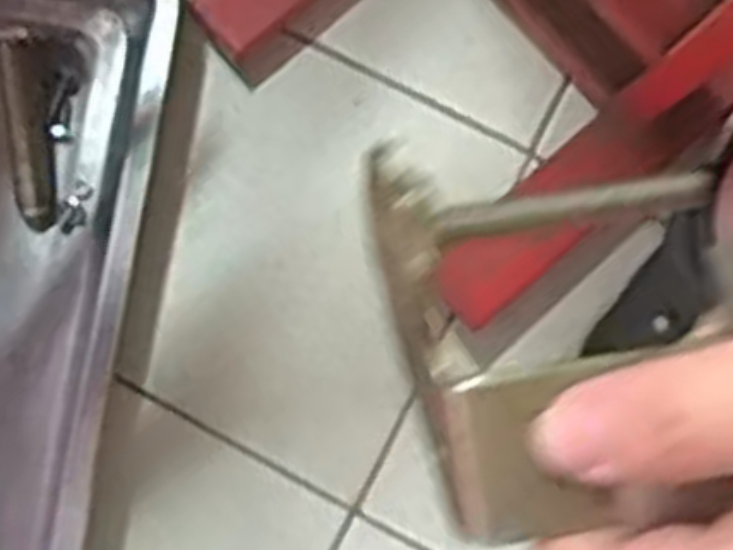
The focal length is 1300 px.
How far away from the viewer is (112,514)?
2.065 feet

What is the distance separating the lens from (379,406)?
0.654 metres

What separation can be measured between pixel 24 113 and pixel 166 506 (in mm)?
203

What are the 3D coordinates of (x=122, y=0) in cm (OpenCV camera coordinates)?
(-12.4, -14.0, 64.4)

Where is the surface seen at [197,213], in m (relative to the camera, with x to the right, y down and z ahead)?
(-0.085, -0.031, 0.647)

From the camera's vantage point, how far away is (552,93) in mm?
673

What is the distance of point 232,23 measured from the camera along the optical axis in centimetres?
63.0

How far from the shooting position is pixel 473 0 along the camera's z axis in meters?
0.674

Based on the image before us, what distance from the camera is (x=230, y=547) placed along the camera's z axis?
0.637 m

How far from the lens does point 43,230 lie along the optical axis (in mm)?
633

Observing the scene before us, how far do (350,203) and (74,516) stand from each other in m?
0.205

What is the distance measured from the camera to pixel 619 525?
0.810 ft

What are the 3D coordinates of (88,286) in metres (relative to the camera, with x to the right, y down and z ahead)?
(-0.135, 0.006, 0.621)

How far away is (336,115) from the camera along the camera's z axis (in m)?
0.663
